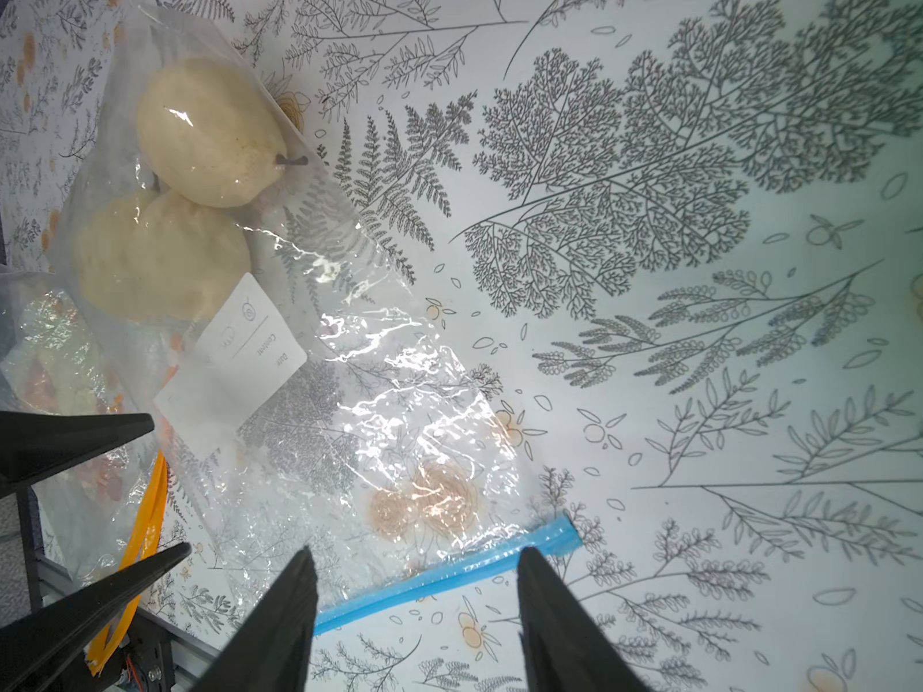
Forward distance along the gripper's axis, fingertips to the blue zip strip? 63 mm
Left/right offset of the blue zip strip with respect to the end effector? Right: 65 mm
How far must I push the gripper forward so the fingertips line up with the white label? 196 mm
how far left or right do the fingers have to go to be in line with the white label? Left: 127 mm
